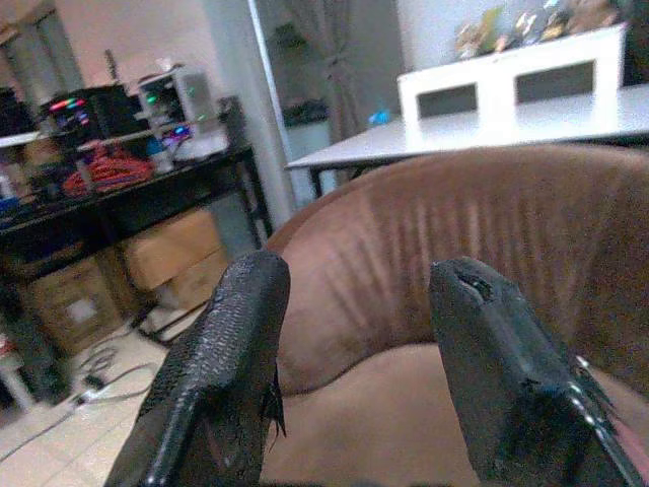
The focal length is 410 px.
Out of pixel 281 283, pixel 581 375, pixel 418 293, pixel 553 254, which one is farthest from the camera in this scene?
pixel 418 293

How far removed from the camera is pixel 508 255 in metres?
0.77

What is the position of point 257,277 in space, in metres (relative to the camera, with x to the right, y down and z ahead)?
(-0.014, 0.007, 0.079)

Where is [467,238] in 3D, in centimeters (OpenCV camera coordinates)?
(27.3, -0.5, 80.2)

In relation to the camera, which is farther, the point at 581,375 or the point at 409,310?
the point at 409,310

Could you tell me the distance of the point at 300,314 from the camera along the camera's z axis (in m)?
0.78

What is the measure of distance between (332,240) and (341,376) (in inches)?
10.82

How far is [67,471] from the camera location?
1283 millimetres

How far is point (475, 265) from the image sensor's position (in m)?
0.09

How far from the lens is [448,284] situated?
8.7cm

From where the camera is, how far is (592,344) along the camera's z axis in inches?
27.32

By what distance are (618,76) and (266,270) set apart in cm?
154.8

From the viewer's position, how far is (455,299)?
82mm

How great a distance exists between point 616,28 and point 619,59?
0.285 ft

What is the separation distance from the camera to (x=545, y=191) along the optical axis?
0.74 meters

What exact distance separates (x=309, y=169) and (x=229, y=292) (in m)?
1.18

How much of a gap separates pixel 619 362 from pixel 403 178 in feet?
1.66

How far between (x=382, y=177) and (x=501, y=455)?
0.86 meters

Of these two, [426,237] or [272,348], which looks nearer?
[272,348]

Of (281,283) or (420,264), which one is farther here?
(420,264)

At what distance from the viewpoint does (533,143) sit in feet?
2.78

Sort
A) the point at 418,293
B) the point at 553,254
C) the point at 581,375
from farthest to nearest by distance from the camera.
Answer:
the point at 418,293 → the point at 553,254 → the point at 581,375

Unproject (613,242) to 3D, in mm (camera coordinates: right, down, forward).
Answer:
(453, 3, 652)
